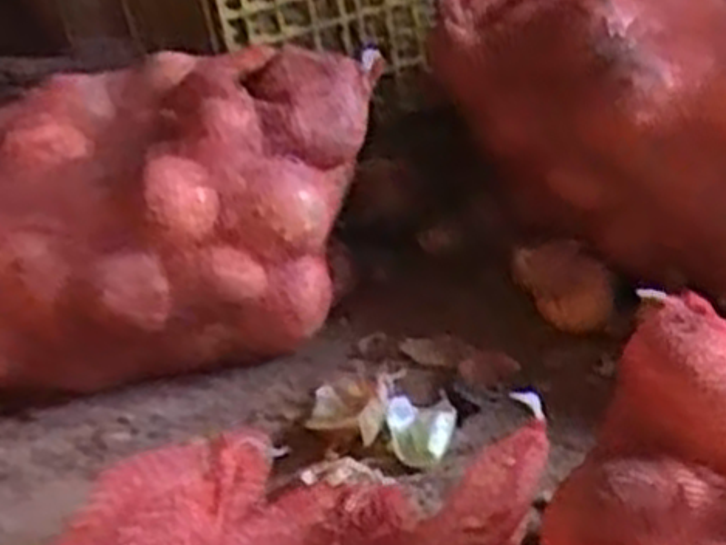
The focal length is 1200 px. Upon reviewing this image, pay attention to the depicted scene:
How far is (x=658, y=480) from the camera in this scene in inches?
28.29

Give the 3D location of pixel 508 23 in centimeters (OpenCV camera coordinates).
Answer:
(13.9, -23.6, 115.7)

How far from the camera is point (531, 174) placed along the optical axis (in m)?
1.29

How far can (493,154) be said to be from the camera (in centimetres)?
131.0

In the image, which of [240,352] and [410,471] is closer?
[410,471]

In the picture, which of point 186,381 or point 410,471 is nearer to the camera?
point 410,471

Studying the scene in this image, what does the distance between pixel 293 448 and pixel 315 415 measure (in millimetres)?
38

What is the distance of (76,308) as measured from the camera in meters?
1.15

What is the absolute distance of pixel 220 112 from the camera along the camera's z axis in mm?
1129

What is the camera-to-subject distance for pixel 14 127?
116.6 cm

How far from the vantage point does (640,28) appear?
1.12 meters

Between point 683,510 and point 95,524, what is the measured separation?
398 millimetres

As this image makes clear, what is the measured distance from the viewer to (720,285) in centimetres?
109.4

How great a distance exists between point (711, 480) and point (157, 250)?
0.59 meters

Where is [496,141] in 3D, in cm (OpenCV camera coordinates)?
(14.1, -13.8, 128.3)

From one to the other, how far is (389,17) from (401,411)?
1.766 feet

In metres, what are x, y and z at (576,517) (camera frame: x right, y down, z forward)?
(0.130, 0.152, 0.732)

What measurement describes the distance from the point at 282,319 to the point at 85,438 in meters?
0.20

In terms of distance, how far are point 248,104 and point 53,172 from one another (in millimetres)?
176

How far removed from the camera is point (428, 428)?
1.09 metres
